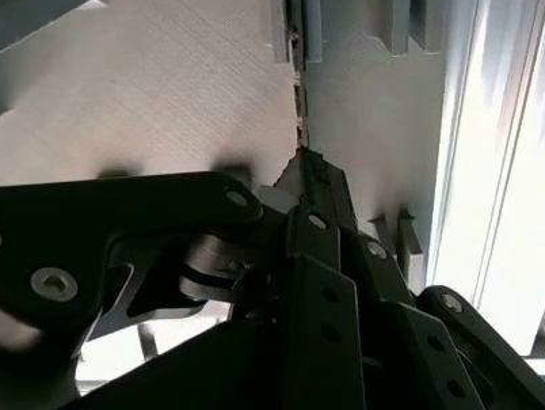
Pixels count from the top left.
### Based on this photo, what's the distance between the surface at (400, 110) and the surface at (94, 291) (centimeters)?
Approx. 14.8 centimeters.

### depth from camera for the surface at (14, 52)
I need it in centimeters.
Approx. 18.8 centimeters.

### the depth at the surface at (110, 68) (centimeters)?
Approx. 19.1 centimeters.

### In this image, which is closer: the surface at (94, 291) or the surface at (415, 31)?
The surface at (94, 291).

### Along the viewing direction, how far away is the surface at (221, 7) (centimeters)?
Approx. 18.1 centimeters.

### What's the depth to the surface at (400, 110) (centimeters)?
Approx. 19.8 centimeters.

### Tell me how far it is between the surface at (14, 52) and the surface at (110, 68). I need it in centimeters.
Approx. 3.3 centimeters.

